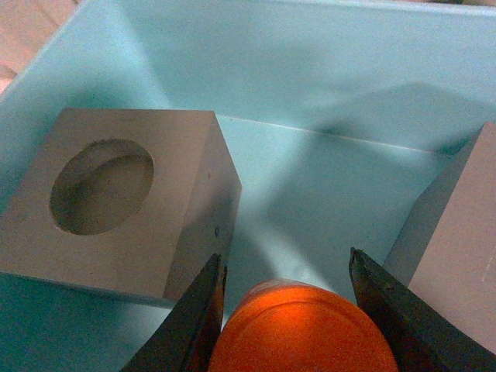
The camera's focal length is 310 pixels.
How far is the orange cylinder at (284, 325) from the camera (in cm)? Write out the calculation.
True size ≈ 3.5 cm
Opposite edges: (225, 325), (376, 325)
Size in the image = 376 - 225 = 151 px
Distance = focal length × true size / size in the image = 310 × 3.5 / 151 = 7.2 cm
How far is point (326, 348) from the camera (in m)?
0.068
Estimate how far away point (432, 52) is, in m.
0.160
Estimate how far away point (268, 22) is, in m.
0.176
